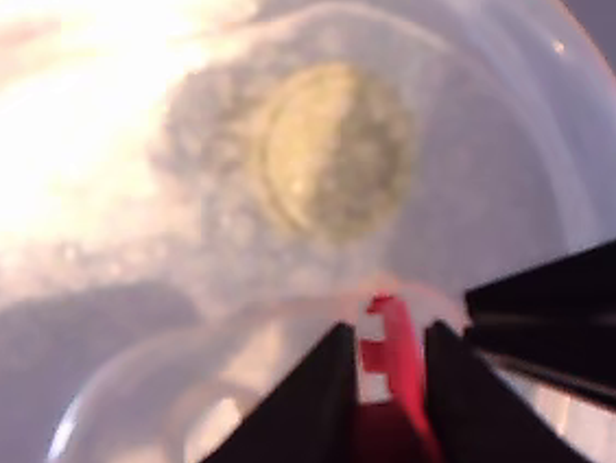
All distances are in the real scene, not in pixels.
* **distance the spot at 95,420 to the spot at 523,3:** 114 mm.
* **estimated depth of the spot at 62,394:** 173 mm.
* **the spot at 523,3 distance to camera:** 195 mm.
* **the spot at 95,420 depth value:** 177 mm.
